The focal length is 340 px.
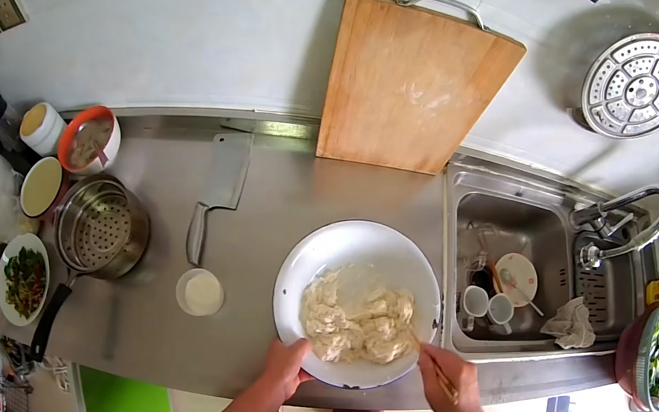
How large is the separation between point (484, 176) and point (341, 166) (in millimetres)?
328

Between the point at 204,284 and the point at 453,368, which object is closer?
the point at 453,368

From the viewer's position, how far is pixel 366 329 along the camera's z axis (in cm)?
53.4

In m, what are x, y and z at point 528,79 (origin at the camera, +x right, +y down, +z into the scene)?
(0.322, -0.225, 0.465)

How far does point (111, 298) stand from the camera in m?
0.598

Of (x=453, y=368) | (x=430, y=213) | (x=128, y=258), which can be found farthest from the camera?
(x=430, y=213)

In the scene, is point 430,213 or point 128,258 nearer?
point 128,258

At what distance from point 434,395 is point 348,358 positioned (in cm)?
19.1

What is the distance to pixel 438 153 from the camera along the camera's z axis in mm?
632

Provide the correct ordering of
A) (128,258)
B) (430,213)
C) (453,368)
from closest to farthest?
(453,368), (128,258), (430,213)

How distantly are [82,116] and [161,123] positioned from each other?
0.743 feet

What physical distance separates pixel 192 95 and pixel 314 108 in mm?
243

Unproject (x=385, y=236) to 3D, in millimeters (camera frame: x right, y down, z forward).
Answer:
(98, 53, 581)

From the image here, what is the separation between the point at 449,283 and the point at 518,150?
0.344 meters

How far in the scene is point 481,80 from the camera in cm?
46.2

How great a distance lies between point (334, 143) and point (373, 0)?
30.8cm

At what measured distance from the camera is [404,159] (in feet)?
2.193

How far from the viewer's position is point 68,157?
55.6cm

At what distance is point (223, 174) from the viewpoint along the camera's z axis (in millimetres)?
634

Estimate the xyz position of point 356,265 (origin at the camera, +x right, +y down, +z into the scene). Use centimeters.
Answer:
(4.7, 10.6, 59.7)

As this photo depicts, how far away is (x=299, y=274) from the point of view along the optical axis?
0.548 meters

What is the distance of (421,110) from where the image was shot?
21.23 inches
